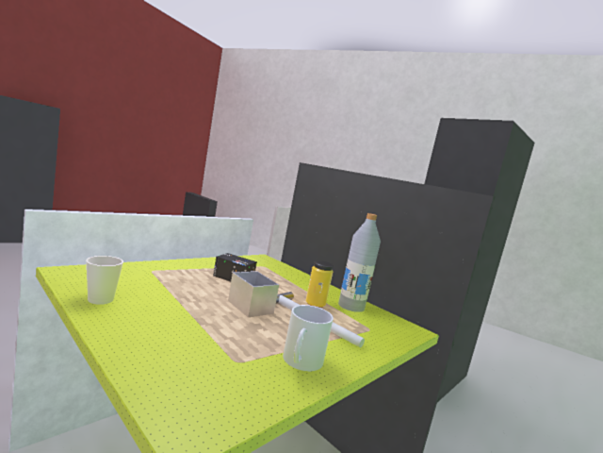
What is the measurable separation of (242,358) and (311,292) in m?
0.388

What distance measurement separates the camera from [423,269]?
1214 millimetres

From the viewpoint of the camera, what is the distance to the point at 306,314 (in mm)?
798

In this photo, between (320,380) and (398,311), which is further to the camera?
(398,311)

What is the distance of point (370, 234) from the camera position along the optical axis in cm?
108.0

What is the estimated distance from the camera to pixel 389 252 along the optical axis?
1.304 metres

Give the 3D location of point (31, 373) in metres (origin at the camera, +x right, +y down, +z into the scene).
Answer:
(-0.894, 0.485, 1.153)

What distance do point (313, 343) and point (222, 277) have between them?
53.5cm

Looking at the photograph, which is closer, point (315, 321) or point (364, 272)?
point (315, 321)

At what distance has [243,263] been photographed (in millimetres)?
1141

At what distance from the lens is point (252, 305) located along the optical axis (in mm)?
919

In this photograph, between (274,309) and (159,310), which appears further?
(274,309)

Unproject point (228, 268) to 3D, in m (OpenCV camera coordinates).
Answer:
(-0.242, 0.139, 1.152)

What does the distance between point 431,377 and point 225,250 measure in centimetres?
98.2

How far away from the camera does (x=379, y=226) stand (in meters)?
1.335

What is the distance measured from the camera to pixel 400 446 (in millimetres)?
1261

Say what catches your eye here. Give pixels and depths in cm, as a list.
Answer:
- bottle (360, 266): 108.7 cm
- jar (319, 283): 106.3 cm
- box (232, 265): 114.6 cm
- bin (252, 296): 91.2 cm

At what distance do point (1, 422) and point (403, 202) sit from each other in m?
1.672
